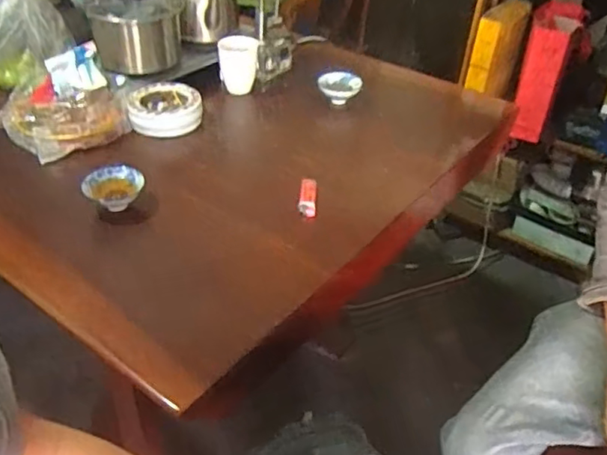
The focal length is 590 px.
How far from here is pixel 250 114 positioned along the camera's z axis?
3.612 feet

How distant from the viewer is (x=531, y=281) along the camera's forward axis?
1.795m

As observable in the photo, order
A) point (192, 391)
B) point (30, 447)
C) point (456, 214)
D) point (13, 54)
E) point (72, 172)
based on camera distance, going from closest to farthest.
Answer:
point (30, 447) → point (192, 391) → point (72, 172) → point (13, 54) → point (456, 214)

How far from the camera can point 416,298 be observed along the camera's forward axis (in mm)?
1776

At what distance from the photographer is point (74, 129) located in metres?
0.937

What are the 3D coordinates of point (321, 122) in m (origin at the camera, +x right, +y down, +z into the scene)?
(0.033, -0.194, 1.086)

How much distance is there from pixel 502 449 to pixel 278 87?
0.755 meters

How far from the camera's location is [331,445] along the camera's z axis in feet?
2.129

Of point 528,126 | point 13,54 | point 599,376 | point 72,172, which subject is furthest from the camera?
point 528,126

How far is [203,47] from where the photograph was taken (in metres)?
1.177

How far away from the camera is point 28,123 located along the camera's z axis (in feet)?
3.085

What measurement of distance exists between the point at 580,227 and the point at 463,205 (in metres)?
0.344

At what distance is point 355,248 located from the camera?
0.766 meters

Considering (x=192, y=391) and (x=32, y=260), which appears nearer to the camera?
(x=192, y=391)

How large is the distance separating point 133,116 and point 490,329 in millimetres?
1158

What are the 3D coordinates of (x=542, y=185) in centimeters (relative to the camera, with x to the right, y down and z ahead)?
(71.9, -12.7, 177.7)

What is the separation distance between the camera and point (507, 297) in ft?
5.790

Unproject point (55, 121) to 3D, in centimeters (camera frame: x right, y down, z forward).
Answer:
(-39.4, -16.8, 93.7)

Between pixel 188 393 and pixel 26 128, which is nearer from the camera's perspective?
pixel 188 393

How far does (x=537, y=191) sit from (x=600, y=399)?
1035mm

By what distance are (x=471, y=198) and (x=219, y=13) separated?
1.048 m

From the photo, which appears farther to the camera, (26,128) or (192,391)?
(26,128)

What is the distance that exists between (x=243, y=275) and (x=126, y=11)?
627mm
